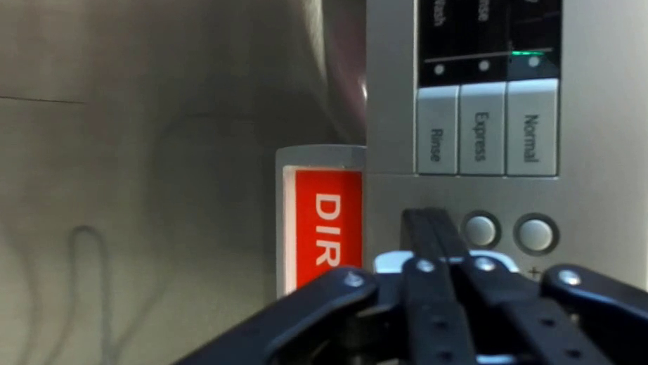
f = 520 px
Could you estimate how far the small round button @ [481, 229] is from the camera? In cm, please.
17.3
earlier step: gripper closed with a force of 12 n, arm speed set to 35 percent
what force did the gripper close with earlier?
12 n
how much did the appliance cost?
can't tell from the photo
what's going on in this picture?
a black gripper is in front of a silver appliance control panel with labelled buttons, next to a red sign with white letters and a greyish floor.
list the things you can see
gripper, control panel, buttons, red sign, floor
